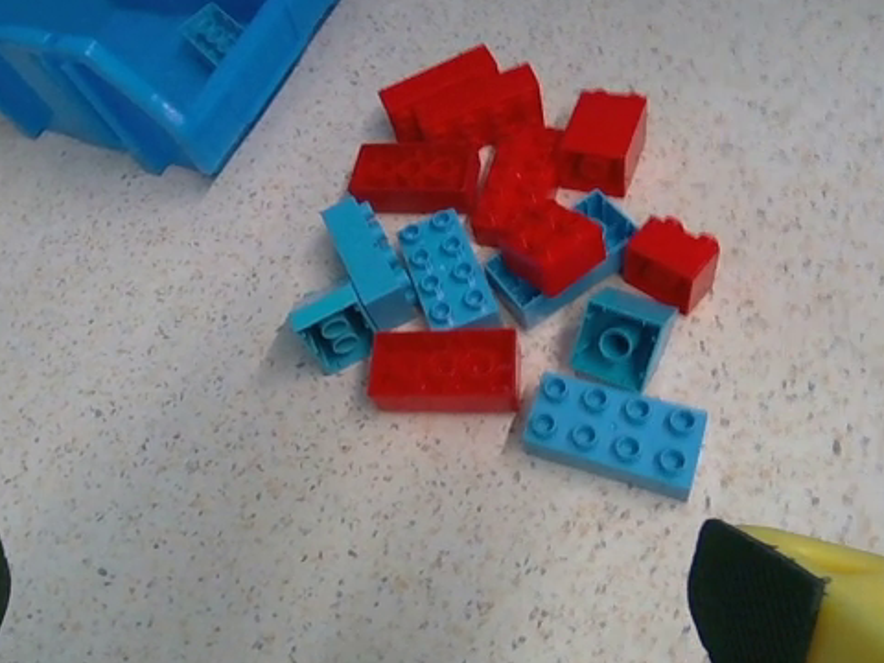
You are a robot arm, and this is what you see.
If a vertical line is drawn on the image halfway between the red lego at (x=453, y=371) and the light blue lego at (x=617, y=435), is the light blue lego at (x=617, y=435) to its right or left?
right
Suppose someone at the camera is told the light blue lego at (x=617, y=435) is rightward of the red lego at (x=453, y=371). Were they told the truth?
yes
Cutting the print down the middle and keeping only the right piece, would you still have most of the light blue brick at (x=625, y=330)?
yes
